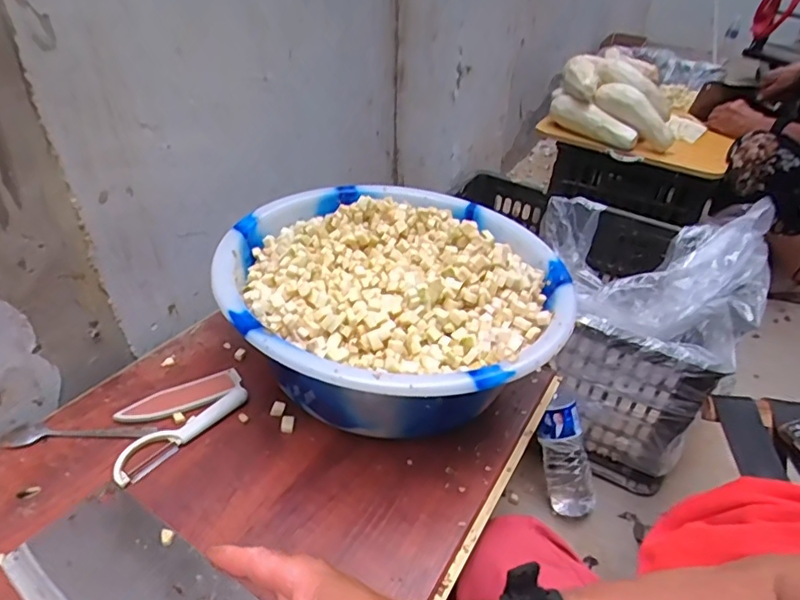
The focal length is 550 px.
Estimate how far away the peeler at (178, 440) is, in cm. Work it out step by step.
Opposite edges: (112, 479), (240, 386)
Real size ≈ 15.0 cm
Apparent size = √((240 − 112)² + (479 − 386)²) = 158 px
Depth = focal length × real size ÷ apparent size = 550 × 15.0 ÷ 158 = 52.2 cm
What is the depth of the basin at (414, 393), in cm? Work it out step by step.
Opposite edges: (212, 296), (575, 296)
Real size ≈ 40.2 cm
Apparent size = 575 − 212 = 363 px
Depth = focal length × real size ÷ apparent size = 550 × 40.2 ÷ 363 = 60.9 cm
